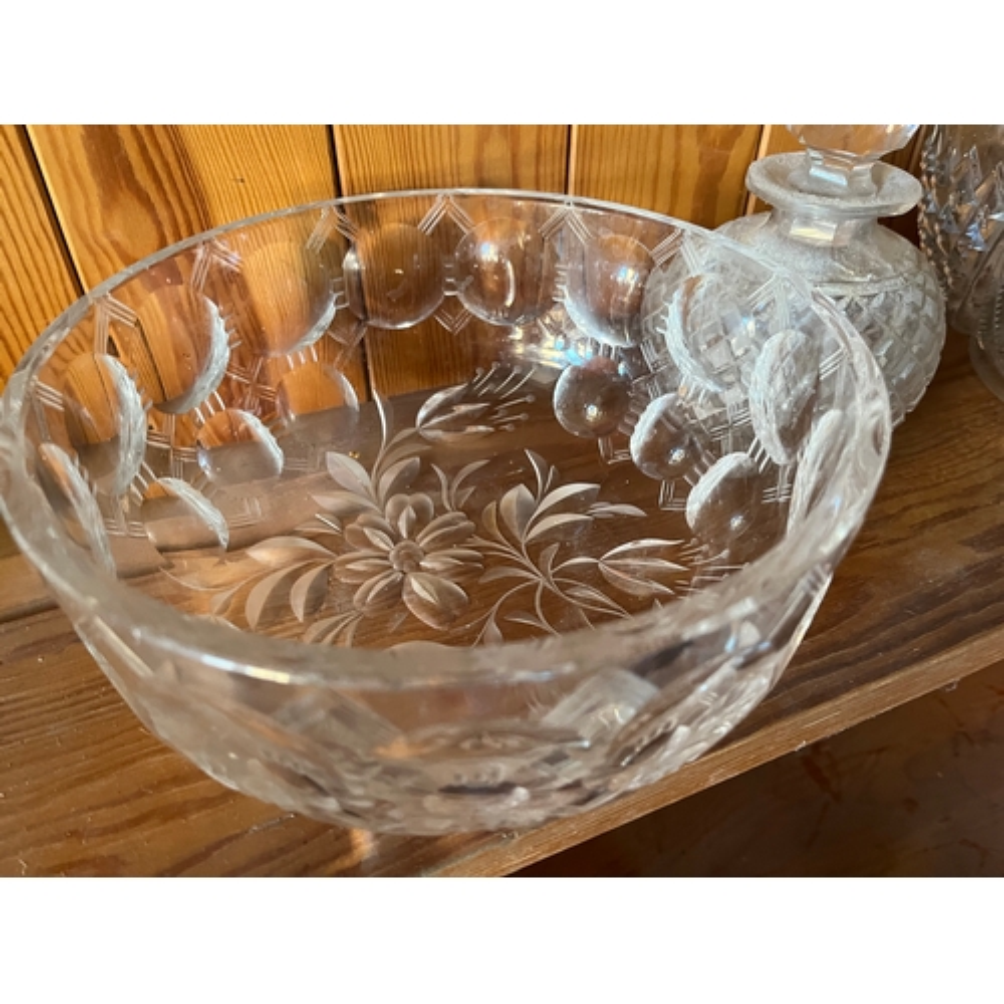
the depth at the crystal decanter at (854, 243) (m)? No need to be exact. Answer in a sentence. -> Its depth is about 0.55 m.
